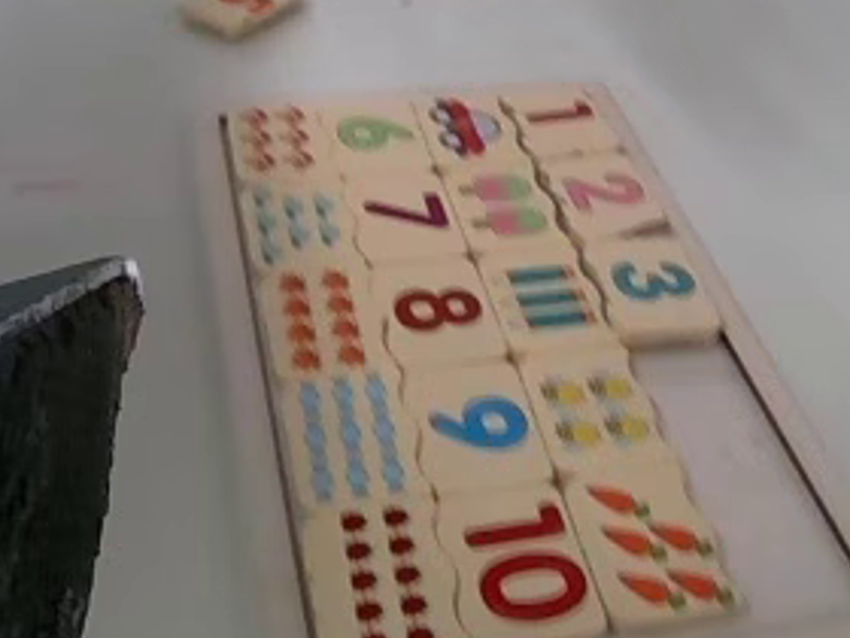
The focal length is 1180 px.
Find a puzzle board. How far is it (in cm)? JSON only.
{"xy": [541, 493], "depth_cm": 24.5}
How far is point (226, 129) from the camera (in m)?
0.343
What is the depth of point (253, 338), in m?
0.277
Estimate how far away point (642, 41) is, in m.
0.400
